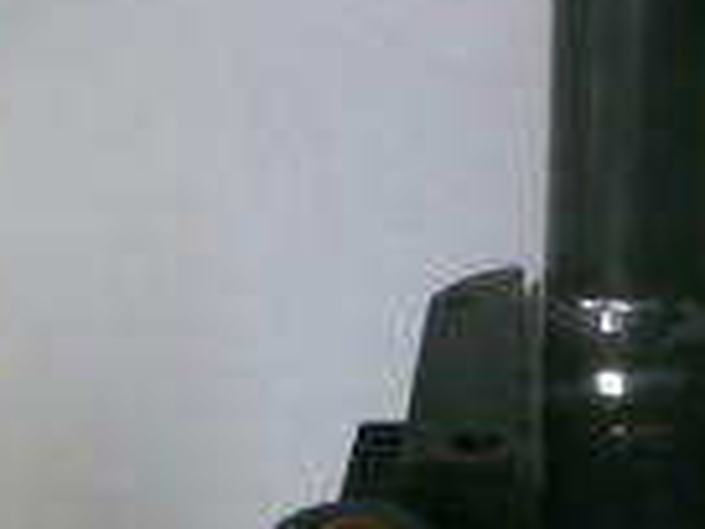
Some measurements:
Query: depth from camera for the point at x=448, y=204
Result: The point at x=448, y=204 sits about 11.7 in away.
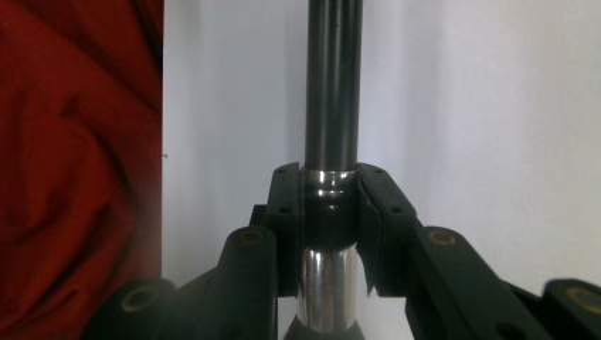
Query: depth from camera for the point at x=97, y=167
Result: The point at x=97, y=167 sits about 7.9 in away.
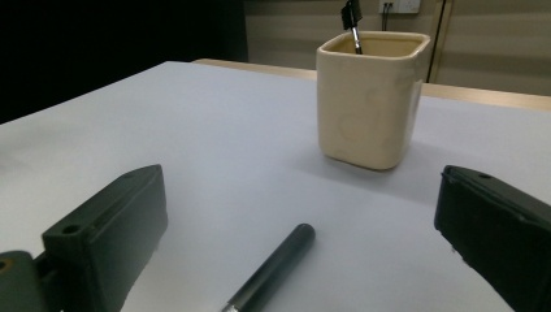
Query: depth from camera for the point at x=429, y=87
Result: The point at x=429, y=87 sits about 18.1 in away.
